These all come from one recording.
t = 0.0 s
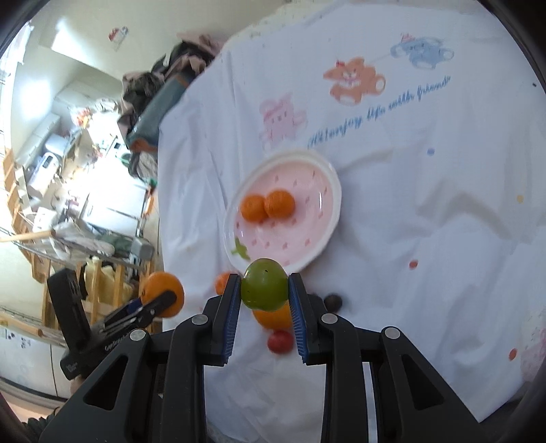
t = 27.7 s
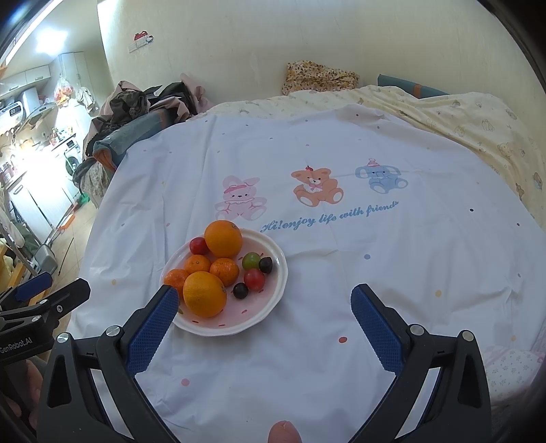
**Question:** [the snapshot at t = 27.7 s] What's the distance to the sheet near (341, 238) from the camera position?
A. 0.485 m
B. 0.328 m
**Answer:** B.

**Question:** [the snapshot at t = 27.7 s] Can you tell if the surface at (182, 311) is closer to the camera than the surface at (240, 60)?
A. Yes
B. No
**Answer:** A.

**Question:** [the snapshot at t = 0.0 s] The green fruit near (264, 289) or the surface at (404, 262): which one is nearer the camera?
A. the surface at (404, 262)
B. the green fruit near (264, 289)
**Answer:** B.

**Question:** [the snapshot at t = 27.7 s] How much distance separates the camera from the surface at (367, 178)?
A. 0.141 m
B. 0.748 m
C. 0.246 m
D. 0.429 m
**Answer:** D.

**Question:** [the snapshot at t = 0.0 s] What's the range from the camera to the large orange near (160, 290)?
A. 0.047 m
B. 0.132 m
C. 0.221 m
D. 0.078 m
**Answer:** C.

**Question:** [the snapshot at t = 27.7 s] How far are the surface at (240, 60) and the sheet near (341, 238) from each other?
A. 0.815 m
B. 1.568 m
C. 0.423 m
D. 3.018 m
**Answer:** B.

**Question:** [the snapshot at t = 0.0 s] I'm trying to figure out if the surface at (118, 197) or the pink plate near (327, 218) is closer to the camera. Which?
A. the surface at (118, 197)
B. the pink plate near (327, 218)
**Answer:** B.

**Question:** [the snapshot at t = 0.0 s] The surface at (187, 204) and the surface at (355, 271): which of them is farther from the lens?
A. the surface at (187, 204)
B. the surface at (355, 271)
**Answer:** A.

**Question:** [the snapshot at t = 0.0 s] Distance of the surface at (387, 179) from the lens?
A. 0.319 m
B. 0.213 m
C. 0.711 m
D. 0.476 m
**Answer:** B.

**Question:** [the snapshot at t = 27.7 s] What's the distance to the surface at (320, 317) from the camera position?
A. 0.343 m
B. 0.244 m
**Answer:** B.

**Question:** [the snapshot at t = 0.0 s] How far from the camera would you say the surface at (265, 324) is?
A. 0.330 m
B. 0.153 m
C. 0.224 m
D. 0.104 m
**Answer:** C.

